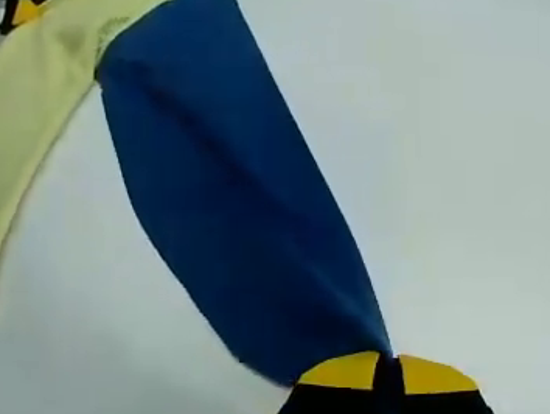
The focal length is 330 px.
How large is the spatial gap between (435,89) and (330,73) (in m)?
0.083

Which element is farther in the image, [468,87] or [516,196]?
[468,87]

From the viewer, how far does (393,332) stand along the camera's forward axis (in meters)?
0.147

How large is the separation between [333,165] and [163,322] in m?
0.129

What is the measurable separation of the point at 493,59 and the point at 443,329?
25.9cm

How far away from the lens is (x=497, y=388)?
127 mm

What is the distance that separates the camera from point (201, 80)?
0.208 m

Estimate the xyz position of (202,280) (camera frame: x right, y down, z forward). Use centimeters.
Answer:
(-3.8, 3.6, 15.9)

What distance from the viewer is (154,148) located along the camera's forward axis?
0.190 m

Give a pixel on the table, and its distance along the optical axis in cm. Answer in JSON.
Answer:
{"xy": [521, 126], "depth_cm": 20.4}

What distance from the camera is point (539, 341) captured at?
134mm

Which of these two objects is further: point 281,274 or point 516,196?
point 516,196

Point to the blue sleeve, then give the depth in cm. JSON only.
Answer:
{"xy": [232, 173], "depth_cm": 17.8}

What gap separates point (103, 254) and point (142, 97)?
103mm

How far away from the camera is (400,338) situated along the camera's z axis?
146 mm

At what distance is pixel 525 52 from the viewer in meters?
0.254

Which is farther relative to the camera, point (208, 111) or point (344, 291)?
point (208, 111)

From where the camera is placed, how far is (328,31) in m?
0.250

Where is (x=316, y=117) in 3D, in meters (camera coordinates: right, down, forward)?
(0.025, -0.058, 0.207)
